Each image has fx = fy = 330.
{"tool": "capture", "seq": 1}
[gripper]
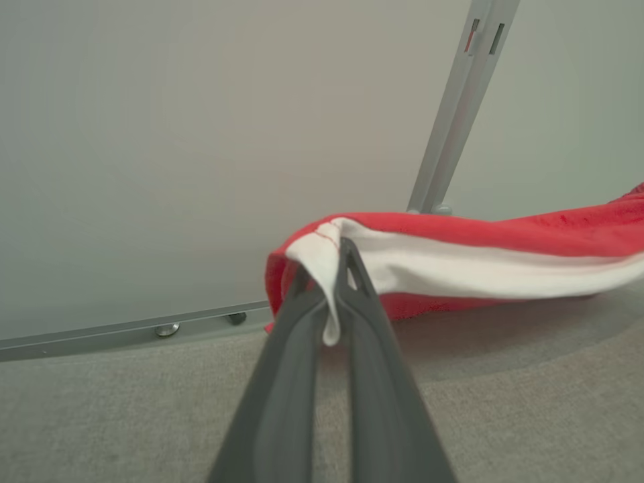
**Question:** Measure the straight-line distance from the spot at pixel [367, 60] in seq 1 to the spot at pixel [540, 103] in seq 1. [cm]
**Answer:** Approx. 24.8 cm.

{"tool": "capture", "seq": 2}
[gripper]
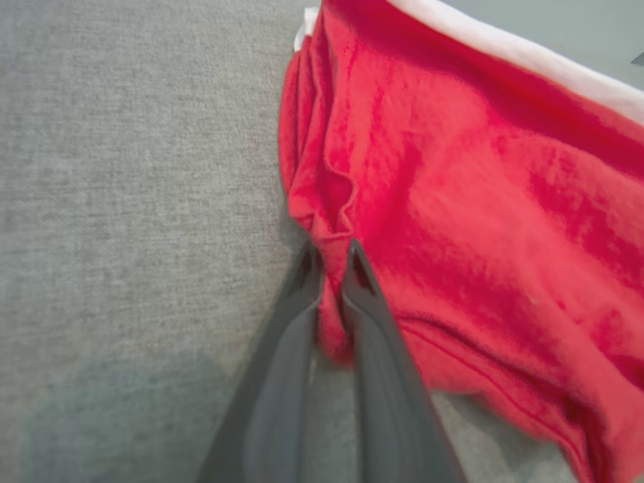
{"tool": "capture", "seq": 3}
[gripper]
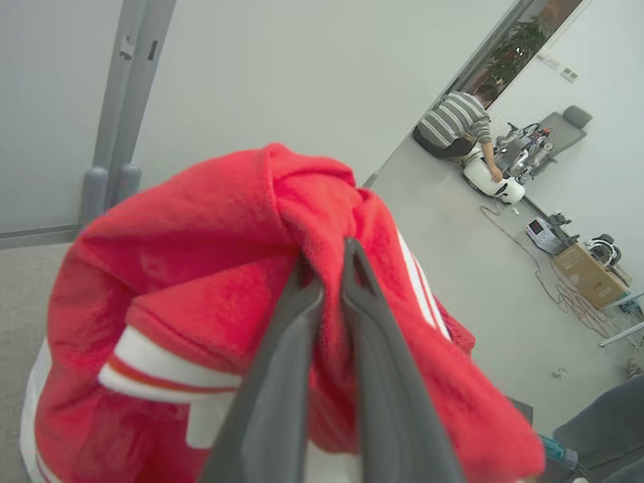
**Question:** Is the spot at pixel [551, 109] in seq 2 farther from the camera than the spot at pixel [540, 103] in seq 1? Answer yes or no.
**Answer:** No.

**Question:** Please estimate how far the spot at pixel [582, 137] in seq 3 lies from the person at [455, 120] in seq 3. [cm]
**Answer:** Approx. 120.8 cm.

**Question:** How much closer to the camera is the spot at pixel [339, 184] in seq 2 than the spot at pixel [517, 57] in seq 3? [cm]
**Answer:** 292.6 cm.

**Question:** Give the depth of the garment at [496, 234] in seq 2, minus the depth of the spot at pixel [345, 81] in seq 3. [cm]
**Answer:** -64.2 cm.

